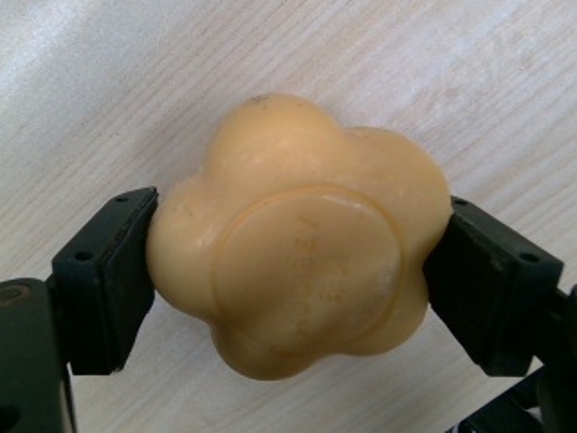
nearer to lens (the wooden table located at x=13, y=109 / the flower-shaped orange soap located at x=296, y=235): The flower-shaped orange soap.
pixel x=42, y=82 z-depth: 10 cm.
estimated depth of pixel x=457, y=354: 14 cm.
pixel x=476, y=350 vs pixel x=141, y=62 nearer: Pixel x=476, y=350.
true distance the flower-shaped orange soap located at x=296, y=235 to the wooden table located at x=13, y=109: 9 cm.
